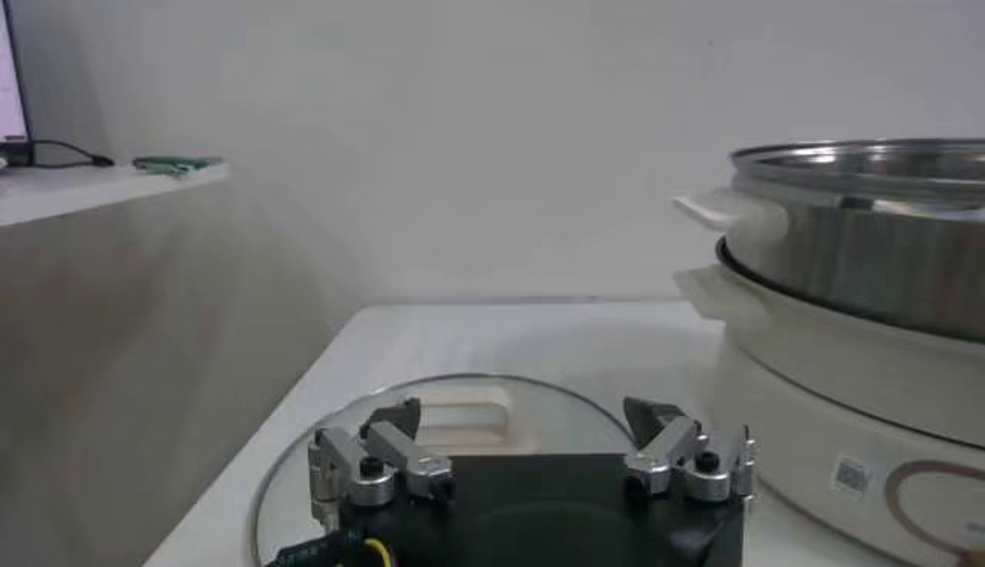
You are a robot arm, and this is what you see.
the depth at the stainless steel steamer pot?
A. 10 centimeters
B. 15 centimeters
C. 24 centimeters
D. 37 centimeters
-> C
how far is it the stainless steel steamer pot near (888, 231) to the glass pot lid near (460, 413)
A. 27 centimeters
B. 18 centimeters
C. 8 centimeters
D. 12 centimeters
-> A
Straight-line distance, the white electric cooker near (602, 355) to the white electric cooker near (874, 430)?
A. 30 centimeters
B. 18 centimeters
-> A
